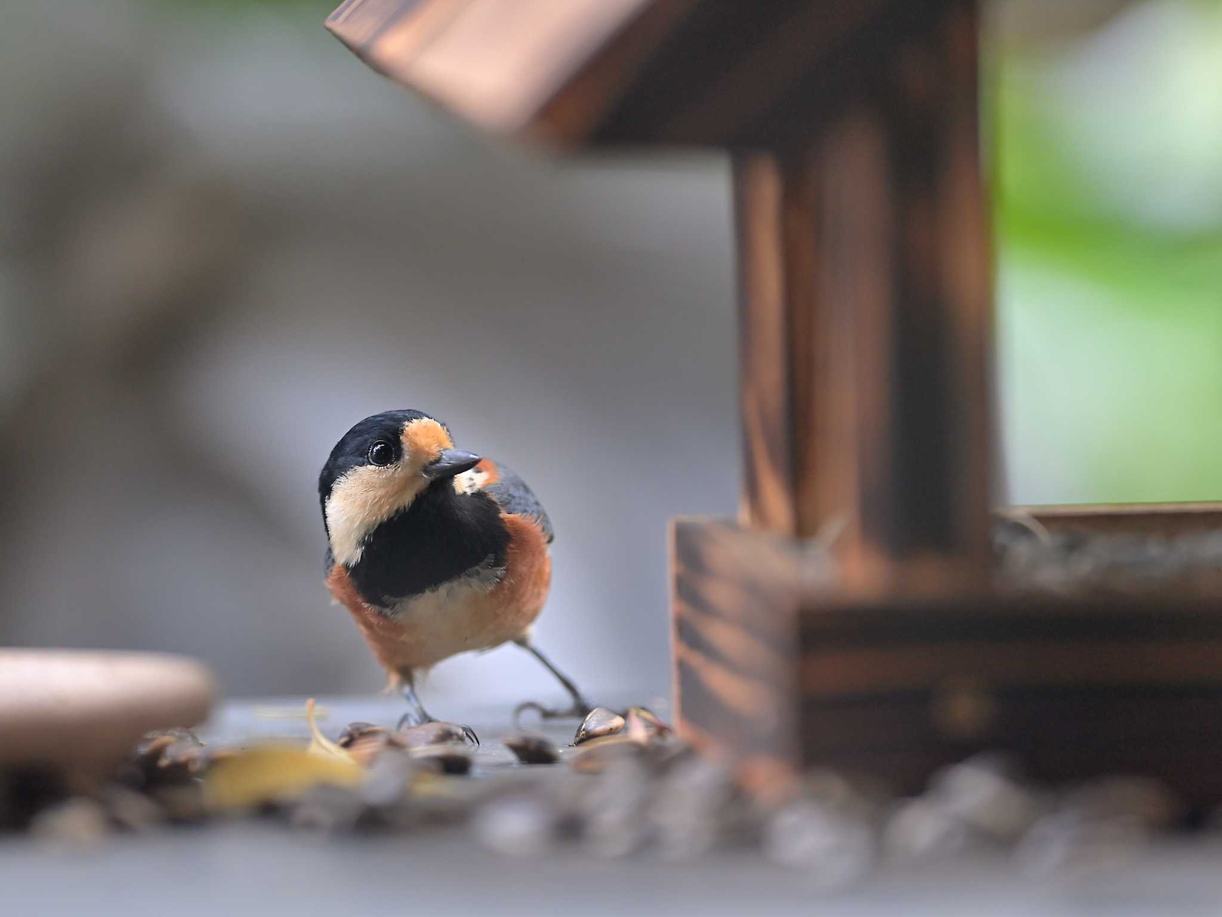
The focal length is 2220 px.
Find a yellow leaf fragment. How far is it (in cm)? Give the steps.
Location: (272, 777)
Edge pixels: (204, 786), (358, 765)
Span in pixels = √((358 - 204)² + (786 - 765)²) = 155 px
Real span ≈ 2.6 cm
Depth = focal length · real span / span in pixels = 2220 · 2.6 / 155 = 37.2 cm
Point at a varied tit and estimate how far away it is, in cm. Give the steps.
Location: (433, 548)
Edge pixels: (360, 423), (545, 714)
Span in pixels = √((545 - 360)² + (714 - 423)²) = 345 px
Real span ≈ 8.1 cm
Depth = focal length · real span / span in pixels = 2220 · 8.1 / 345 = 52.1 cm
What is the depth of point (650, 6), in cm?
32.5
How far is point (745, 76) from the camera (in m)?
0.344
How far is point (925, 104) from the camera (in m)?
0.356
